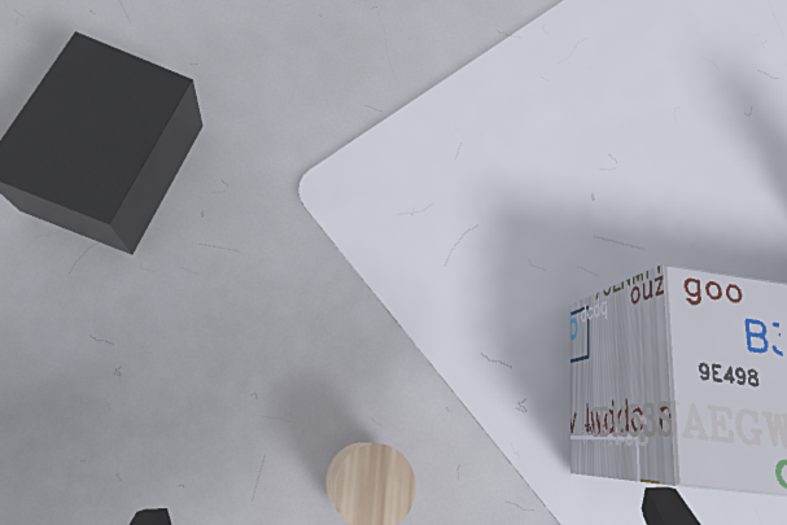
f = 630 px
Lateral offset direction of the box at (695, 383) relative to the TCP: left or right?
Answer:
right
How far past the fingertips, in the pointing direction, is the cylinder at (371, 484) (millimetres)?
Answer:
approx. 27 mm
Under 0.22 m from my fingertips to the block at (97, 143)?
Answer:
yes
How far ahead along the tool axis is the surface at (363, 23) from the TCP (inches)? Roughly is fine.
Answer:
approx. 6 in
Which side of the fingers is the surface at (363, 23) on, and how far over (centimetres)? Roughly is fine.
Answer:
1 cm left
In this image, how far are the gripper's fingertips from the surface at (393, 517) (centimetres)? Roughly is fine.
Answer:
approx. 4 cm
